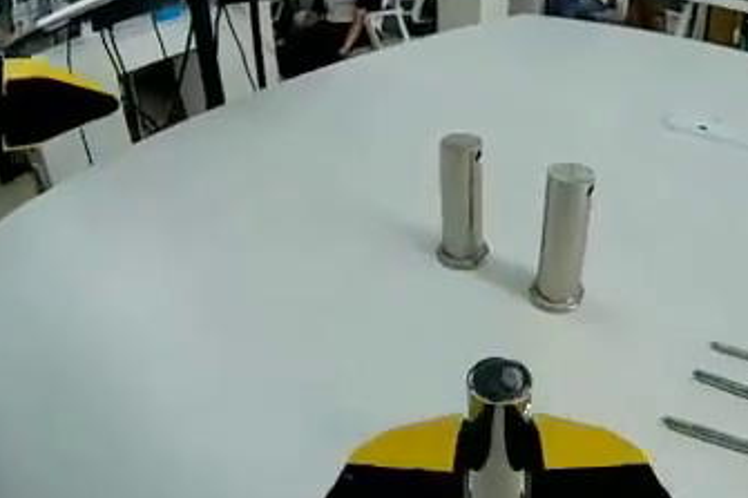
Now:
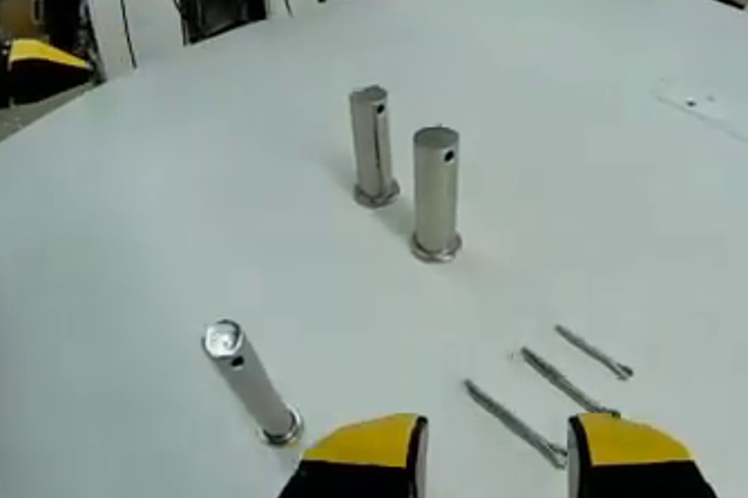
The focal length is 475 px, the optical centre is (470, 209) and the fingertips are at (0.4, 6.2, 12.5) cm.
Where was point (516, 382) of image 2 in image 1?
[701, 402]
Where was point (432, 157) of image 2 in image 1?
[569, 194]
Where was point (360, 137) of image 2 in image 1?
[449, 190]
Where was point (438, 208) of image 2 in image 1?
[569, 252]
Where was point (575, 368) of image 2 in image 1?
[746, 375]
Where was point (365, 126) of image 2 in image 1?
[457, 177]
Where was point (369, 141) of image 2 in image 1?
[461, 194]
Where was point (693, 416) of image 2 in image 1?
out of view
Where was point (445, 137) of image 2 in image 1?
[581, 172]
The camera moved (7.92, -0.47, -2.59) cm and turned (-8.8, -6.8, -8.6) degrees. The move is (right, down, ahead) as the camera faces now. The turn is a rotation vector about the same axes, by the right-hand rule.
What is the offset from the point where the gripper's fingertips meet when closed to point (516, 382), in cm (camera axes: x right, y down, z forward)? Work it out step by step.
Match in image 1: (701, 402)
Lens distortion: too large to triangulate
Estimated depth ≈ 18.2 cm
Right of the camera ≈ 1.9 cm
Down from the camera ≈ 7.0 cm
Offset = (right, down, depth) - fingertips = (1.9, 7.0, 18.2) - (0.4, 6.2, 12.5) = (1.5, 0.8, 5.7) cm
Between the fingers? no
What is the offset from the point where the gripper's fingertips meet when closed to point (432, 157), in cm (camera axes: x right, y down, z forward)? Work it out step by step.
Match in image 1: (569, 194)
Lens distortion: small
With the camera's turn undone = (569, 194) rotated by (8.8, 6.8, 8.6) degrees = (638, 139)
Parallax in x = 638 - 432 = 206 px
Pixels from centre = 638 - 470 = 168 px
Depth = (focal length * move right - pixels from centre * move ahead) / parallax = (475 * 7.92 - 168 * (-2.59)) / 206 = (3762 - (-435.12)) / 206 = 4197.12 / 206 = 20.4 cm
Right of the camera = (x - centre x) * depth / focal length = (432 - 470) * 20.4 / 475 = -1.6 cm
Down from the camera = (y - centre y) * depth / focal length = (157 - 209) * 20.4 / 475 = -2.2 cm
Offset = (right, down, depth) - fingertips = (-1.6, -2.2, 20.4) - (0.4, 6.2, 12.5) = (-2.0, -8.4, 7.9) cm
Between the fingers? no
